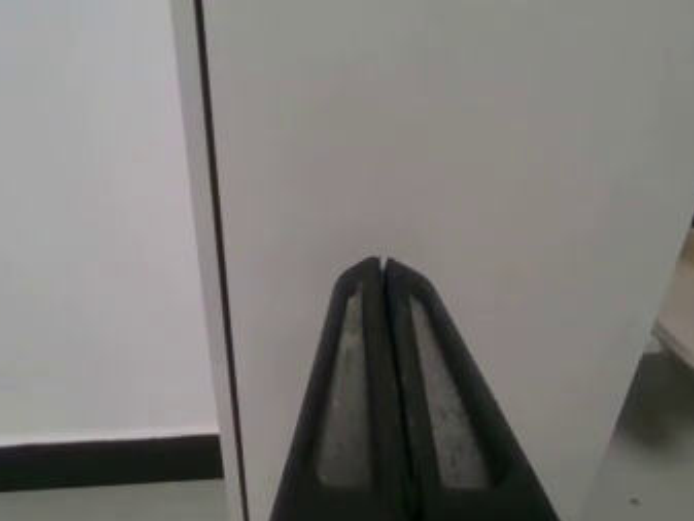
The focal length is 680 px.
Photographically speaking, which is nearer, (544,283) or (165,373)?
(544,283)

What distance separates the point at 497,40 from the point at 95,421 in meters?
0.541

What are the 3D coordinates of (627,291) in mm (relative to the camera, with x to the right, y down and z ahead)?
(133, 15, 327)

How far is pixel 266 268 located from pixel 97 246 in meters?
0.311

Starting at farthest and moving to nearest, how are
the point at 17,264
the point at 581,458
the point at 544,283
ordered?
the point at 17,264 > the point at 581,458 > the point at 544,283

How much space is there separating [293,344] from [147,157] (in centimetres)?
26.8

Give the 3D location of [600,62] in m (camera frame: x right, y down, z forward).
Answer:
(0.095, -0.073, 0.263)

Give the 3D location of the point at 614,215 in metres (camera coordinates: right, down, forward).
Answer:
(0.117, -0.019, 0.301)

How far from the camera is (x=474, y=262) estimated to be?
302 mm

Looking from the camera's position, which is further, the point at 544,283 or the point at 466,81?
the point at 544,283

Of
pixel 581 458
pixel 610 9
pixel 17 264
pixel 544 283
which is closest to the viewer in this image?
pixel 610 9

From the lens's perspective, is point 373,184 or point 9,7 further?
point 9,7

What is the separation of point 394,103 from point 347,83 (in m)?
0.020

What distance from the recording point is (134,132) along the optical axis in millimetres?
504

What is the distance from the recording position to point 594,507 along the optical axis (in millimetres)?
548

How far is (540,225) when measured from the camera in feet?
0.978

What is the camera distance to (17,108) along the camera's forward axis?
48.4 cm

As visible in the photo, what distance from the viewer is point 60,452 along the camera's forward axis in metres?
0.644

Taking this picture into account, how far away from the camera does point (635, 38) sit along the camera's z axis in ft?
0.853

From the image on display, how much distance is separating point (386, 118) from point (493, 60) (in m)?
0.044

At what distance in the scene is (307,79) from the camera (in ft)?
0.811

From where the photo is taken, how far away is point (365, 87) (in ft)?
0.828

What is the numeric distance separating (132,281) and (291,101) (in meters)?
0.364
